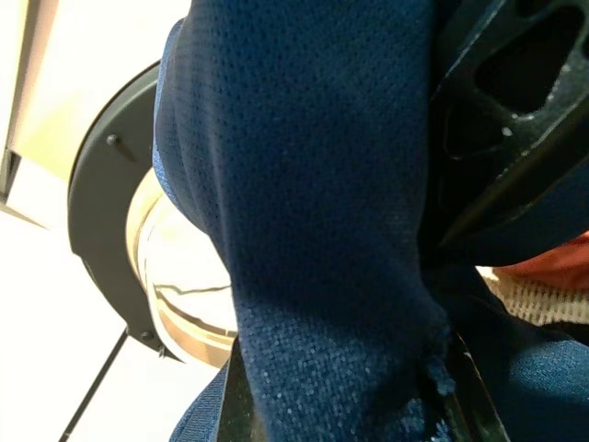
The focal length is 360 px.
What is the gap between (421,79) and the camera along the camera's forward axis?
66 millimetres

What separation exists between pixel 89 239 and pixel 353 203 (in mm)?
339

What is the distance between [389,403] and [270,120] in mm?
56

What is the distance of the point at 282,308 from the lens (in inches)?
2.68

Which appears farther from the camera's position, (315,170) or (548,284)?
(548,284)

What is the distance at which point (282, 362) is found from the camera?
0.068 meters

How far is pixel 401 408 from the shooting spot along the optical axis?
0.068 meters

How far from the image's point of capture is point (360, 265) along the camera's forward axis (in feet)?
0.216

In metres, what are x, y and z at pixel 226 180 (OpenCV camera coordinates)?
(-0.012, -0.008, 0.069)

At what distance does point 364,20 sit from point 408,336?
0.058m

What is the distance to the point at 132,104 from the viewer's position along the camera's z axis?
0.273 metres

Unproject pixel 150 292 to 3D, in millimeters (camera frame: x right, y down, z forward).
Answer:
(-131, 63, 335)

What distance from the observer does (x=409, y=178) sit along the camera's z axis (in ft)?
0.225

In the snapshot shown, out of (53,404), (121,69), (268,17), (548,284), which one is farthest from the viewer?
(53,404)

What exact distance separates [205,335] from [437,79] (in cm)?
36.4

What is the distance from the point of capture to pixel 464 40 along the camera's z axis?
61 millimetres

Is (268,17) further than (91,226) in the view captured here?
No

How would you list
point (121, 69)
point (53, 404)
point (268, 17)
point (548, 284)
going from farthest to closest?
point (53, 404), point (121, 69), point (548, 284), point (268, 17)

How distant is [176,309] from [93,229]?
10.8 cm

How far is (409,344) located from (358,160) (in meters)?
0.036

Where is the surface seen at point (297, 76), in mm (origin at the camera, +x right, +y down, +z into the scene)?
(1, -26, 62)

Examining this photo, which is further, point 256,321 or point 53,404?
point 53,404

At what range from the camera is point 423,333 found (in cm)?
6.9
